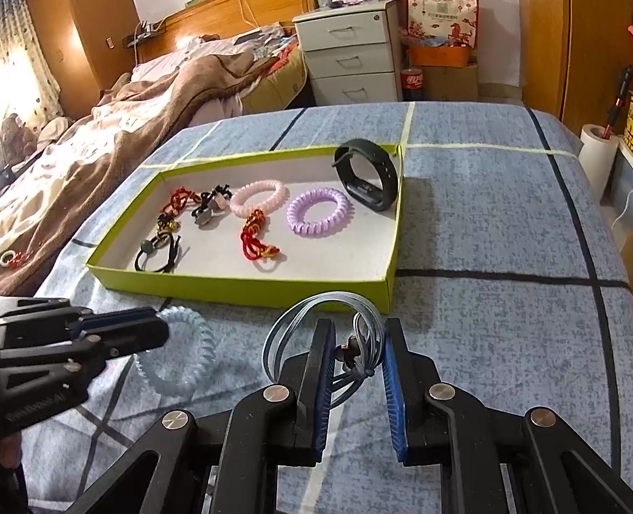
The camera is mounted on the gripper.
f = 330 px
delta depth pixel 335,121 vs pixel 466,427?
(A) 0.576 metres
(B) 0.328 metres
(B)
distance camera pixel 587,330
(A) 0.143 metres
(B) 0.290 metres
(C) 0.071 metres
(A)
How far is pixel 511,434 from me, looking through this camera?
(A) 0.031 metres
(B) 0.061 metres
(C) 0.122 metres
(B)
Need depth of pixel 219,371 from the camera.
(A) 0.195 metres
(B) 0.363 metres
(A)
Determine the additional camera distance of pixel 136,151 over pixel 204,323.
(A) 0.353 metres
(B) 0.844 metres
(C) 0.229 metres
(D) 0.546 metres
(D)
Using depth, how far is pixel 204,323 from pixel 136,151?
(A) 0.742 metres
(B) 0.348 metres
(A)
